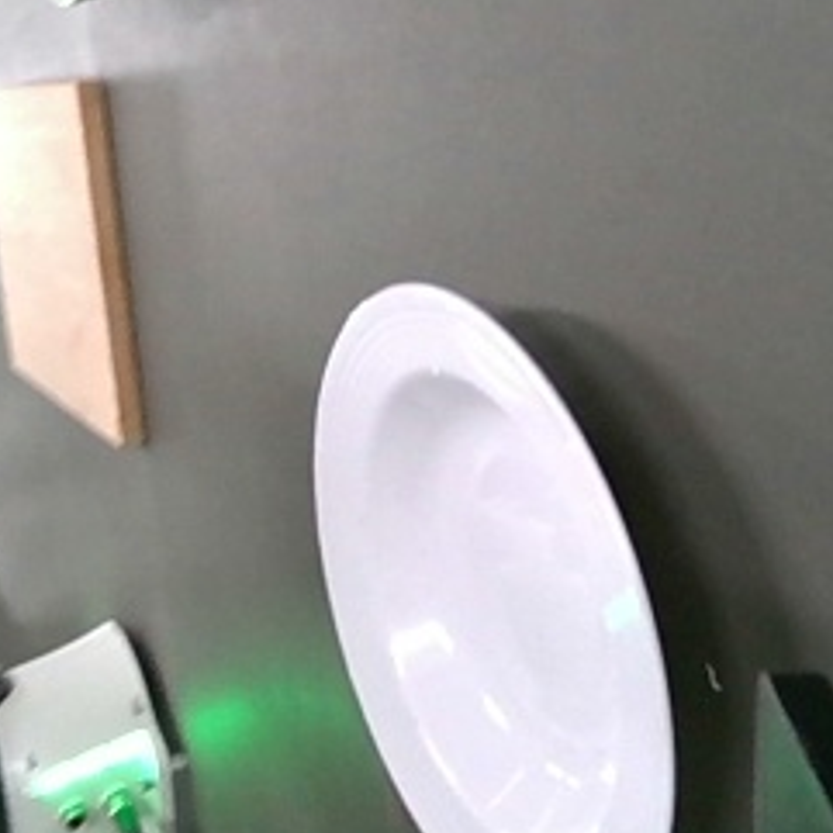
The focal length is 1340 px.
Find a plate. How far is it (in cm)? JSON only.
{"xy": [482, 572], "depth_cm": 47.5}
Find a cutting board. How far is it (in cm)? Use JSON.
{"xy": [46, 136], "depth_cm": 92.0}
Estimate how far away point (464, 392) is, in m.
0.452
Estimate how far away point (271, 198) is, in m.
0.624
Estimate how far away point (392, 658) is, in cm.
51.8
